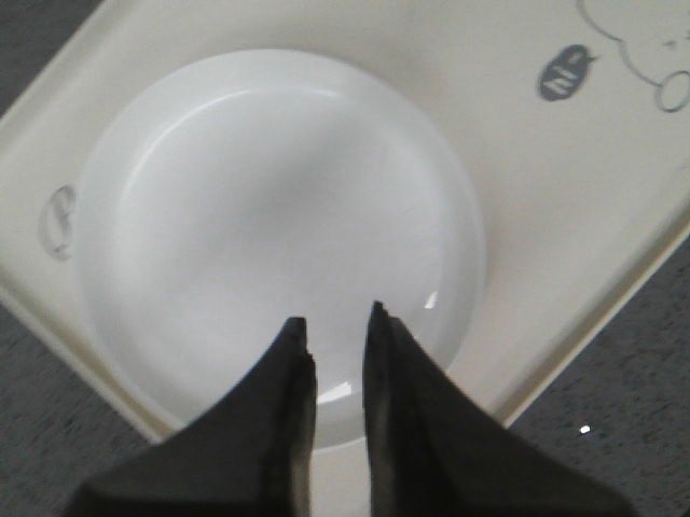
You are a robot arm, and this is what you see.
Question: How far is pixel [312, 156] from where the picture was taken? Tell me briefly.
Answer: The depth of pixel [312, 156] is 24.8 centimetres.

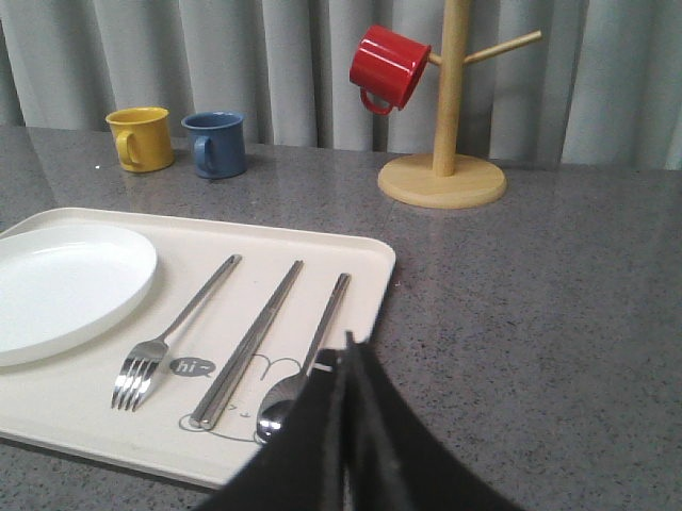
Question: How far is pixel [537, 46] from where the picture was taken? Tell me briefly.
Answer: The depth of pixel [537, 46] is 63.4 centimetres.

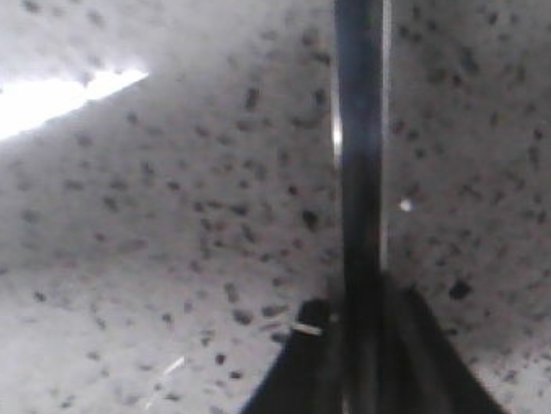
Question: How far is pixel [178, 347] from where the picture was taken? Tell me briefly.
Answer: The depth of pixel [178, 347] is 13.0 centimetres.

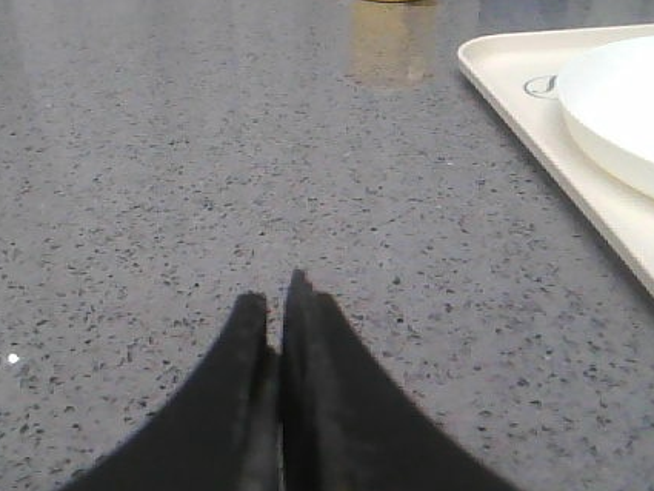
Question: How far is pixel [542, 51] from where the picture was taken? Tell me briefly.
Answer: The depth of pixel [542, 51] is 43.3 centimetres.

